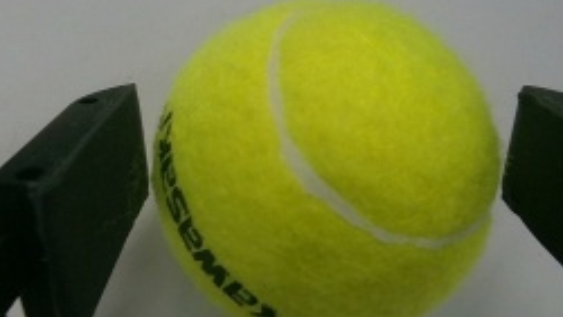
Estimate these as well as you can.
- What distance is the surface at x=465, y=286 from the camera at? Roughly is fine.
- Estimated at 0.13 m.
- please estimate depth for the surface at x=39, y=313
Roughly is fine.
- I'd say 0.08 m.
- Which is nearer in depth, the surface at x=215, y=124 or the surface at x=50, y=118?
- The surface at x=215, y=124 is closer.
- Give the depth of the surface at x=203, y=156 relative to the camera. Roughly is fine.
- About 0.08 m.
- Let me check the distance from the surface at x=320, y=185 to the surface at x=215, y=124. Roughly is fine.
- Estimated: 0.02 m.
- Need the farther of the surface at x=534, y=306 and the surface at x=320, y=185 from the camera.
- It would be the surface at x=534, y=306.
